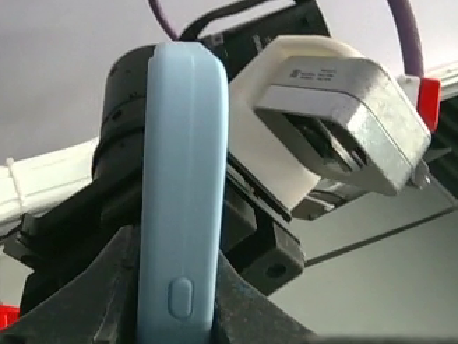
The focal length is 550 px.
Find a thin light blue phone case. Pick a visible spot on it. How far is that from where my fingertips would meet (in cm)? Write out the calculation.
Where the fingertips would meet: pixel (164, 239), depth ≈ 14.9 cm
Thin light blue phone case: pixel (186, 126), depth ≈ 8.6 cm
Forward = object depth - fingertip depth = 8.6 - 14.9 = -6.3 cm
Right of the fingertips ≈ 0.4 cm
Down from the fingertips ≈ -2.5 cm
Total distance = √(forward² + right² + down²) = √((-6.3)² + 0.4² + (-2.5)²) = 6.8 cm
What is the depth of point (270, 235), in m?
0.197
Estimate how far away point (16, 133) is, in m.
0.792
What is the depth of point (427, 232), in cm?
326.0
